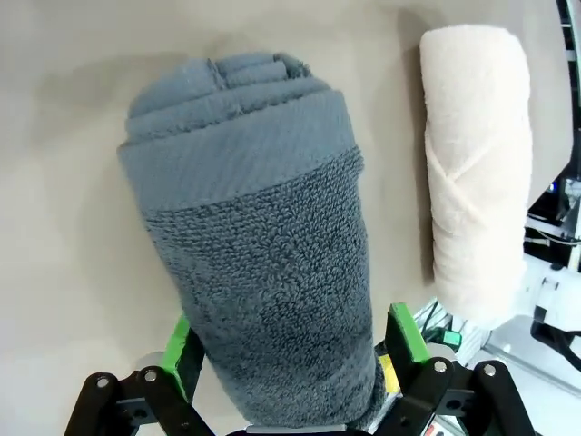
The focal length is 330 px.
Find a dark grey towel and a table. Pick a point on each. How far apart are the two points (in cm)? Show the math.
Dark grey towel: at (262, 254), depth ≈ 9.5 cm
Table: at (55, 181), depth ≈ 11.5 cm
Offset across the image ≈ 9.6 cm
Depth offset = 11.5 - 9.5 = 2.0 cm
Straight-line distance = √(offset across the image² + depth offset²) = √(9.6² + 2.0²) = 9.8 cm
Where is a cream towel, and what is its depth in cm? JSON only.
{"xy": [476, 163], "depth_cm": 18.0}
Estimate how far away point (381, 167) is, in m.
0.206
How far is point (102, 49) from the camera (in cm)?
11.1
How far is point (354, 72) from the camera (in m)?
0.179
